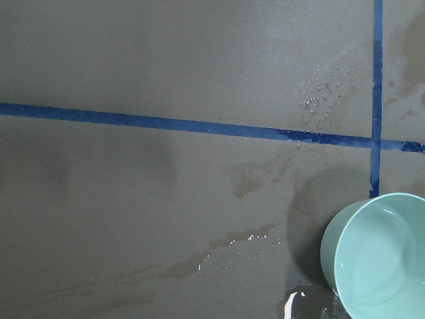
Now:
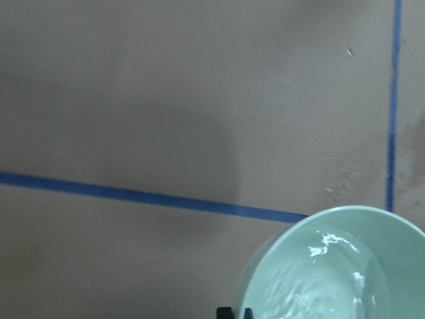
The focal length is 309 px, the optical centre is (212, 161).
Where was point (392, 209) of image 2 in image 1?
[380, 120]
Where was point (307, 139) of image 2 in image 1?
[280, 48]
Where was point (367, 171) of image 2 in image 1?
[350, 80]
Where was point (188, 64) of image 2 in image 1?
out of view
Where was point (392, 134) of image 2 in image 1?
[377, 40]
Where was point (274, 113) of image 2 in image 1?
[242, 23]
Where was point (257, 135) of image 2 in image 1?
[225, 47]
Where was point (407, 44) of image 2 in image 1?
out of view
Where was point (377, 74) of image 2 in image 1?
out of view
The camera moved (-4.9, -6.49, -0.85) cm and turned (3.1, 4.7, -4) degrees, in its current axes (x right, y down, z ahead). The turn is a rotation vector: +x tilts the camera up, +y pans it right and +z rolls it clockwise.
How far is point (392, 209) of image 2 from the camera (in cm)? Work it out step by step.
Same point in image 1: (380, 120)
Lens distortion: small
With the camera's turn undone = (380, 120) rotated by (-3.1, -4.7, 4) degrees = (350, 149)
Disparity in y = 149 − 209 = -60 px
Pixels from centre = 149 − 161 = -12 px
Depth = (focal length × move down − pixels from centre × move ahead) ÷ disparity = (309 × (-6.49) − (-12) × (-0.85)) ÷ (-60) = (-2005.41 − 10.2) ÷ (-60) = -2015.61 ÷ (-60) = 33.6 cm
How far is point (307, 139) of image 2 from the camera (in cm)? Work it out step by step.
Same point in image 1: (280, 48)
Lens distortion: small
With the camera's turn undone = (280, 48) rotated by (-3.1, -4.7, 4) degrees = (260, 72)
Disparity in y = 72 − 139 = -67 px
Pixels from centre = 72 − 161 = -89 px
Depth = (focal length × move down − pixels from centre × move ahead) ÷ disparity = (309 × (-6.49) − (-89) × (-0.85)) ÷ (-67) = (-2005.41 − 75.65) ÷ (-67) = -2081.06 ÷ (-67) = 31.1 cm
